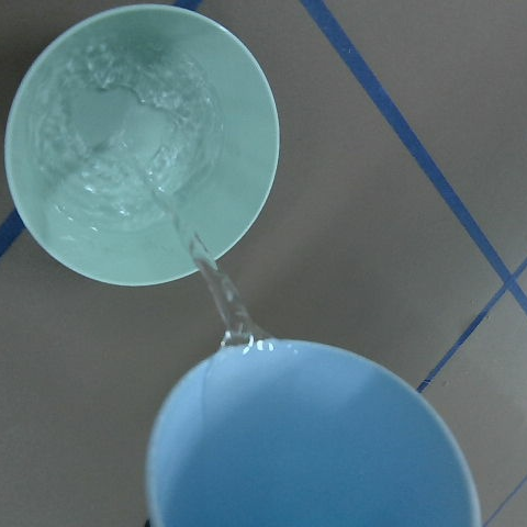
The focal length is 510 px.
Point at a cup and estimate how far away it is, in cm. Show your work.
Location: (147, 98)
Edge pixels: (6, 144), (278, 144)
Span in the image = 278 − 6 = 272 px
True span ≈ 12.0 cm
Depth = focal length × true span / span in the image = 510 × 12.0 / 272 = 22.5 cm
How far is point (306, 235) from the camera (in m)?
0.333
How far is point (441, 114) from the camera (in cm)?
34.6
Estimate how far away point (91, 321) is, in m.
0.282
